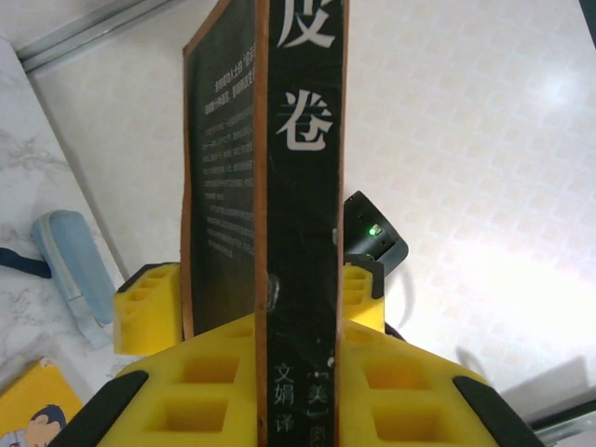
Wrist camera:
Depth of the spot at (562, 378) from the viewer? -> 71 centimeters
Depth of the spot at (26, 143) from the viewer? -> 55 centimeters
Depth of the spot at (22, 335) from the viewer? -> 42 centimeters
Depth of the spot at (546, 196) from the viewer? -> 66 centimeters
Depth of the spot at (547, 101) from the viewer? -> 64 centimeters
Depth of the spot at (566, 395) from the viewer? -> 71 centimeters
